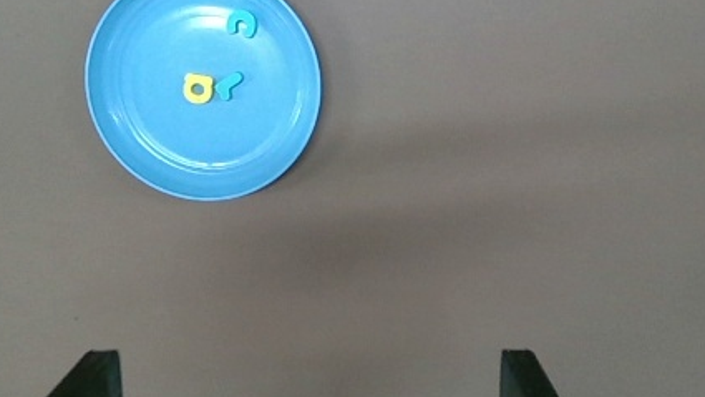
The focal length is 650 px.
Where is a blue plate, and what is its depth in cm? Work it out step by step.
Pixel: (203, 63)
Edges: (86, 92), (320, 74)
Span in pixels = sqrt((320 - 86)^2 + (92 - 74)^2) = 235 px
True span ≈ 19.9 cm
Depth = focal length * true span / span in pixels = 650 * 19.9 / 235 = 55.0 cm
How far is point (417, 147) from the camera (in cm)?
56.3
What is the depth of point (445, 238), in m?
0.578
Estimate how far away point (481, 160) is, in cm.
56.4
